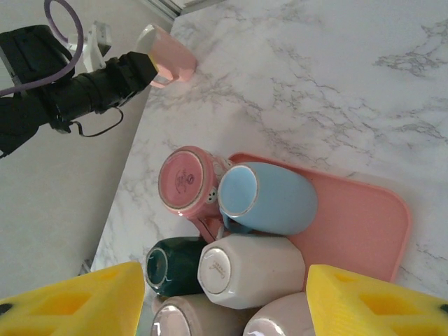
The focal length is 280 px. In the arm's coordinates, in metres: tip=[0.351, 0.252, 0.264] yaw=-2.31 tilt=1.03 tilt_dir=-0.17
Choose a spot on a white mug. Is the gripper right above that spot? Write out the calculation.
White mug: pixel (287, 316)
Spot straight below the gripper: (397, 278)
Offset right in the picture ≈ -0.070 m
Offset up in the picture ≈ -0.030 m
Picture right, in the arm's axes = (cos(yaw), sin(yaw)) = (cos(-2.31), sin(-2.31)) = (-0.674, -0.739)
Picture up, in the arm's axes = (-sin(yaw), cos(yaw)) = (0.739, -0.674)
Move = offset right × picture right + offset up × picture up = -0.070 × (-0.674, -0.739) + (-0.030) × (0.739, -0.674) = (0.025, 0.072) m
Target = tip + move = (0.351, 0.252) + (0.025, 0.072) = (0.376, 0.324) m
Length of the move = √(0.025² + 0.072²) = 0.076 m
Lined up (within 0.02 m)? 0.076 ≥ 0.02, so no
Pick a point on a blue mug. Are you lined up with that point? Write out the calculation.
Blue mug: pixel (267, 197)
Spot straight below the gripper: (397, 278)
Offset right in the picture ≈ -0.083 m
Offset up in the picture ≈ 0.076 m
Picture right, in the arm's axes = (cos(yaw), sin(yaw)) = (cos(-2.31), sin(-2.31)) = (-0.674, -0.739)
Picture up, in the arm's axes = (-sin(yaw), cos(yaw)) = (0.739, -0.674)
Move = offset right × picture right + offset up × picture up = -0.083 × (-0.674, -0.739) + 0.076 × (0.739, -0.674) = (0.112, 0.010) m
Target = tip + move = (0.351, 0.252) + (0.112, 0.010) = (0.463, 0.262) m
Length of the move = √(0.112² + 0.010²) = 0.112 m
Lined up (within 0.02 m)? 0.112 ≥ 0.02, so no
